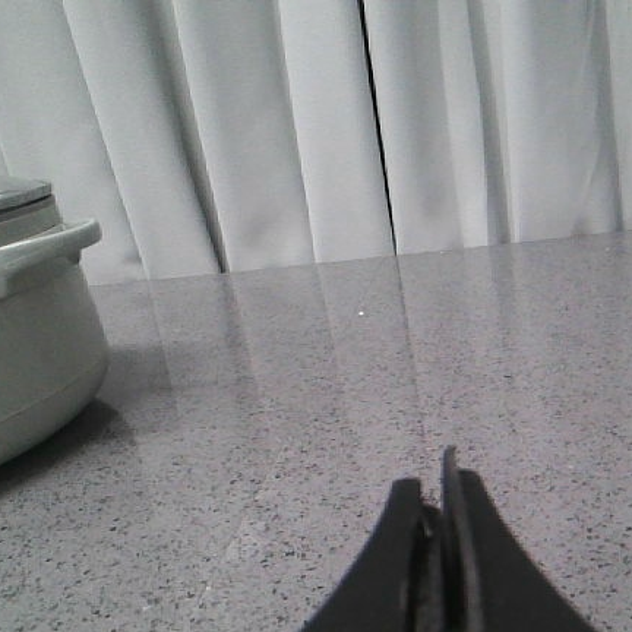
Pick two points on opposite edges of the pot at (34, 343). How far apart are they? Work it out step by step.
Real size ≈ 14.9 cm
Edges: (34, 180), (34, 444)
Size in pixels = 444 - 180 = 264 px
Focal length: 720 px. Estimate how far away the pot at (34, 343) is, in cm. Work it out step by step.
Depth = focal length × real size / size in pixels = 720 × 14.9 / 264 = 40.6 cm
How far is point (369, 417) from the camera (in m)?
0.41
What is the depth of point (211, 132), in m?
0.75
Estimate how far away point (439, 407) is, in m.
0.41
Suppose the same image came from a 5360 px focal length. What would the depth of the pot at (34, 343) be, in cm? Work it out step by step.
Depth = focal length × real size / size in pixels = 5360 × 14.9 / 264 = 302.5 cm
